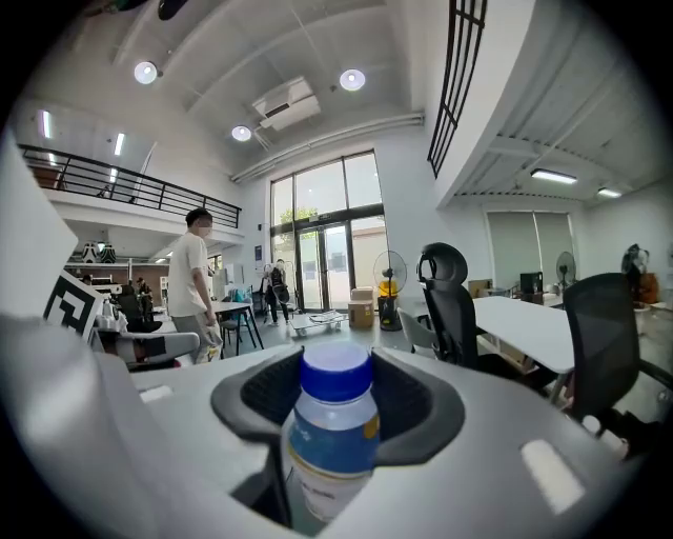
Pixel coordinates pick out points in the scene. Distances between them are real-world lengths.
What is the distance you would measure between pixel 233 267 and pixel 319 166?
13.937 feet

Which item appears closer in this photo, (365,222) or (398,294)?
(398,294)

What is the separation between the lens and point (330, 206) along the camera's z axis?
4.40m

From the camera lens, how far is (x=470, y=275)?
9.626ft

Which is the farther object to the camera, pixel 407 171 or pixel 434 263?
pixel 407 171

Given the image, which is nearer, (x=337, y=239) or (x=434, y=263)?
(x=434, y=263)

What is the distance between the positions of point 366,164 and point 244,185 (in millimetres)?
4472

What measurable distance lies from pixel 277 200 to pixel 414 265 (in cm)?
473.4

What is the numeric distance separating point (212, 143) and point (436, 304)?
22.195 ft

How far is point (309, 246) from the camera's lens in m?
4.53

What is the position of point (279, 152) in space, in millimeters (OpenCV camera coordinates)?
(-1768, -3534, 4047)

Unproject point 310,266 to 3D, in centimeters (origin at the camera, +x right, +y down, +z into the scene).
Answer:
(-76.3, -4.3, 450.3)

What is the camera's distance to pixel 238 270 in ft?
15.71

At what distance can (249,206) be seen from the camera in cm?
495.7

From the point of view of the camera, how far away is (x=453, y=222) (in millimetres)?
3085

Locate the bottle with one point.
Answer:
(333, 422)

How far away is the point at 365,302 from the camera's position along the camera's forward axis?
10.525 feet

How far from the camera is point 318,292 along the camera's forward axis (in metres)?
4.42
